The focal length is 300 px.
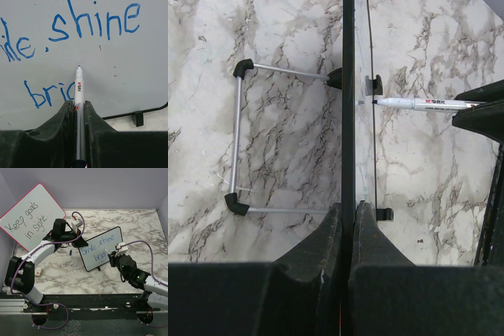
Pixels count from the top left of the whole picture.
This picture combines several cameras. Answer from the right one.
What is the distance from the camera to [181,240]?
0.265 m

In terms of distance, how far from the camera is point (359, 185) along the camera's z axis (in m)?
0.137

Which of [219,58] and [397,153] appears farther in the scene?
[397,153]

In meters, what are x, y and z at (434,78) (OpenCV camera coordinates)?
(0.152, -0.137, 0.454)

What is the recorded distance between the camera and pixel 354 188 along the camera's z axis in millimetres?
123

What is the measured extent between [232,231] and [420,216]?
0.219 meters

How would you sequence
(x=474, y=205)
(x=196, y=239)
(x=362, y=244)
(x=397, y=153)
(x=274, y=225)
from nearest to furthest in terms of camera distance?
(x=362, y=244) < (x=196, y=239) < (x=274, y=225) < (x=397, y=153) < (x=474, y=205)

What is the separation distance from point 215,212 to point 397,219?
0.652 feet

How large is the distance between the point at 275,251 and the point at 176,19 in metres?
0.248

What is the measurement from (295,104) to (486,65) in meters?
0.383

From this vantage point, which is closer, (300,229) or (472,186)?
(300,229)

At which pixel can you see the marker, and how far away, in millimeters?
(427,104), 230 millimeters

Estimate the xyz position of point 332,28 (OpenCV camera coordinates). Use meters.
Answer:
(-0.003, -0.182, 0.397)

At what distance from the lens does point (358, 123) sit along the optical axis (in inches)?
5.81

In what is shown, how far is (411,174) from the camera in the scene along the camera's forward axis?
0.386 m

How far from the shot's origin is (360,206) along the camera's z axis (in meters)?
0.133

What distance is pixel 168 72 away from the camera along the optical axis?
0.299m

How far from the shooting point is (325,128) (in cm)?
35.0
